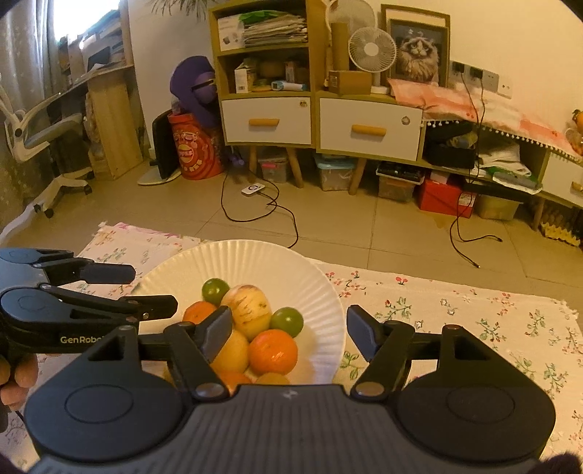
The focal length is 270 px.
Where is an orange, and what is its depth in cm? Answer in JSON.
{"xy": [273, 351], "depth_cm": 18.7}
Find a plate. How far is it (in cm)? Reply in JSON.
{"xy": [255, 255], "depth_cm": 28.7}
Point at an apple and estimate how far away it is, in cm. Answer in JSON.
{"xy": [249, 309], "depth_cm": 21.8}
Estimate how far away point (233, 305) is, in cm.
22.2
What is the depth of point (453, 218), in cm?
91.0
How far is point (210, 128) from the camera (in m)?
1.119
